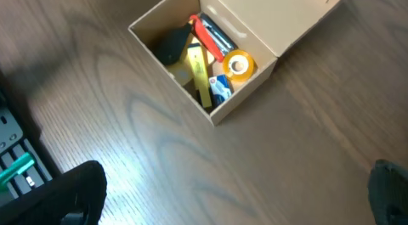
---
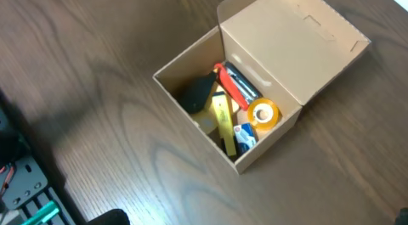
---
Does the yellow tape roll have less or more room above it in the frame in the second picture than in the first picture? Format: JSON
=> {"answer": "more"}
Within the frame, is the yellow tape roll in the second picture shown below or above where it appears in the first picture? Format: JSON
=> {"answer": "below"}
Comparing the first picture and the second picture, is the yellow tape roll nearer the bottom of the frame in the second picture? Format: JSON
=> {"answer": "yes"}
